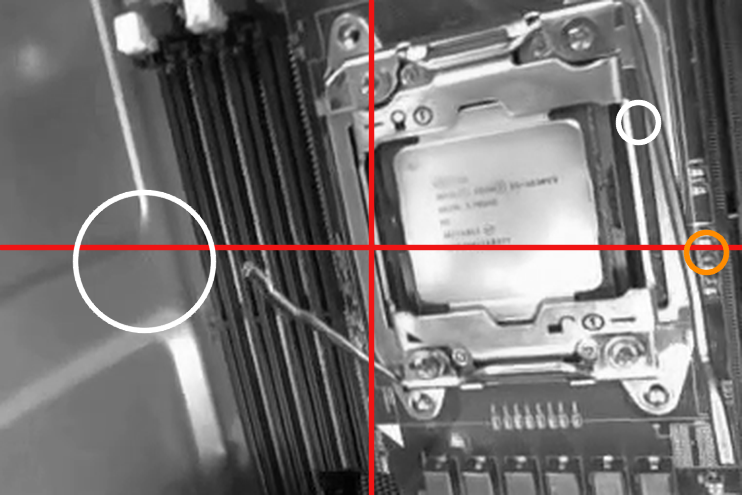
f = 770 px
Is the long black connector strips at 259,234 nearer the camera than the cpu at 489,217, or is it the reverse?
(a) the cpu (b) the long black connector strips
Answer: a
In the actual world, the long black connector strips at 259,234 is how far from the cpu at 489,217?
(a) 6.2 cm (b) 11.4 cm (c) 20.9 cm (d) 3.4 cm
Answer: a
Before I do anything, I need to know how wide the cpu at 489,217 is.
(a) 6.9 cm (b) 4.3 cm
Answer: b
